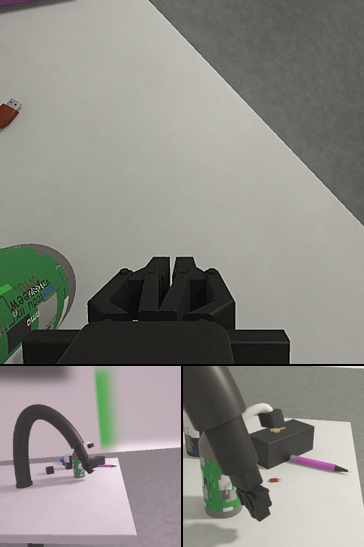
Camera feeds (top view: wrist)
sensor-to-plug at (5,114) distance (metres) ... 0.158
direct distance the plug at (5,114)–the spot at (125,103) (metres) ... 0.090
the spot at (173,228)-the spot at (275,1) closer to camera ... spot at (173,228)
distance from camera to the spot at (125,103) (metres) ... 0.183
spatial distance the spot at (280,167) to the spot at (173,228) (metres) ... 0.131
the spot at (344,64) distance from viewpoint (metres) ... 1.167
